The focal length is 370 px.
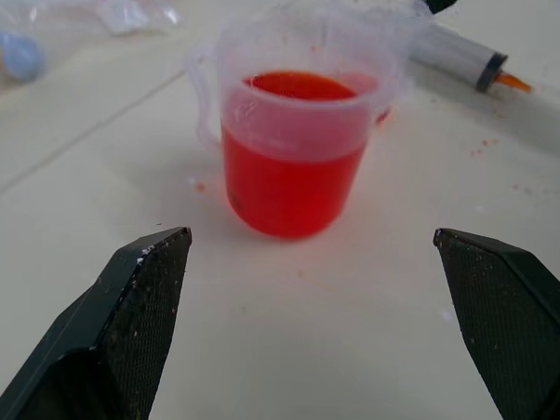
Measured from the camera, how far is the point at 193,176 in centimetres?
26.0

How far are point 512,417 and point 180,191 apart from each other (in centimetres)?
21.9

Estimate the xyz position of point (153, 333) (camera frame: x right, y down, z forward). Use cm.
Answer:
(-2.5, 2.5, 7.3)

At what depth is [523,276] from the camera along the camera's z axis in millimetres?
68

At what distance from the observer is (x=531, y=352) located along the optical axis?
0.211 ft

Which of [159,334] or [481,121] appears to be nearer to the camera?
[159,334]

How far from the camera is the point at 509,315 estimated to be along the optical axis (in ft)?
0.230

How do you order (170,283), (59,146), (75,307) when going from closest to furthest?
(75,307) → (170,283) → (59,146)

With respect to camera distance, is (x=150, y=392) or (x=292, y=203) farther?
(x=292, y=203)

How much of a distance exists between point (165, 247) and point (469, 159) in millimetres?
288

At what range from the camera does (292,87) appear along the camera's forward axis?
227mm

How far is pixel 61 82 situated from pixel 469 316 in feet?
1.190

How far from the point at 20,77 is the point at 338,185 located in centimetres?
29.6

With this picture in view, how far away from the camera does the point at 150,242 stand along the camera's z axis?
80mm

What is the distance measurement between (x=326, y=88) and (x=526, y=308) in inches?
7.11

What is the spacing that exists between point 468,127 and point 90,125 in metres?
0.322

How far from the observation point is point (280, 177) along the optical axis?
195 mm

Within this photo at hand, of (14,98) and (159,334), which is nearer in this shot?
(159,334)

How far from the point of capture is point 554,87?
0.382 m

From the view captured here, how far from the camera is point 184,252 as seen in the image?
97 millimetres

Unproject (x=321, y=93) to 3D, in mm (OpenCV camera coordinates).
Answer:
(25, -71, 221)

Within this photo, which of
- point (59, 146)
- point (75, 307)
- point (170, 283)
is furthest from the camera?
point (59, 146)

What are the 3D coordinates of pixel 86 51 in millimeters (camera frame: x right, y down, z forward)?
(-190, -156, 354)
